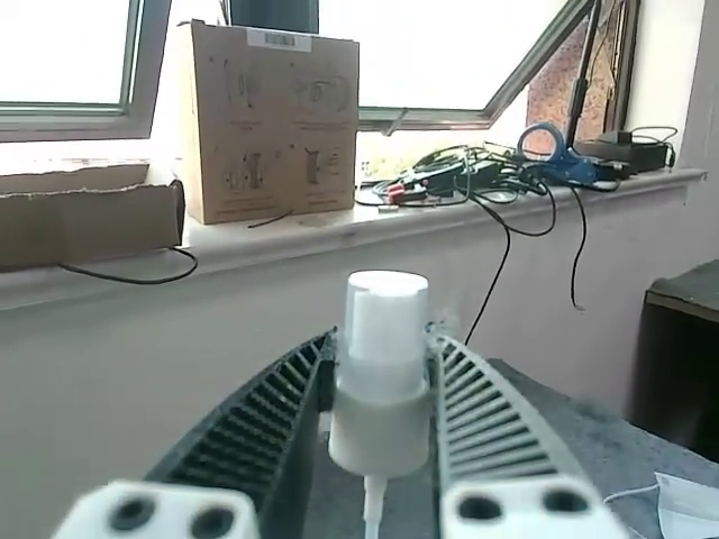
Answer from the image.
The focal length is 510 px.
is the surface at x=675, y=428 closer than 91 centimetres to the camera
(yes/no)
no

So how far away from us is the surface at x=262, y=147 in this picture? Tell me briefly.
Approximately 52.6 centimetres.

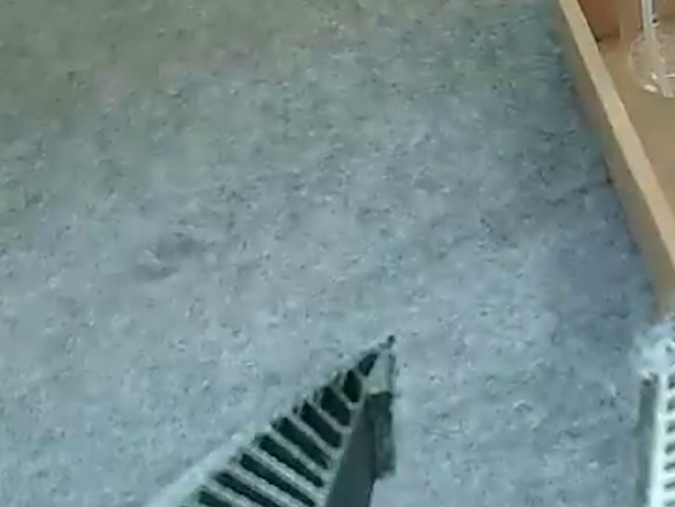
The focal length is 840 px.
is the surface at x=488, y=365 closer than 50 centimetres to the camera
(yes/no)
yes

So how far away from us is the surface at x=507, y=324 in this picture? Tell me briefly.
Approximately 25.0 centimetres.

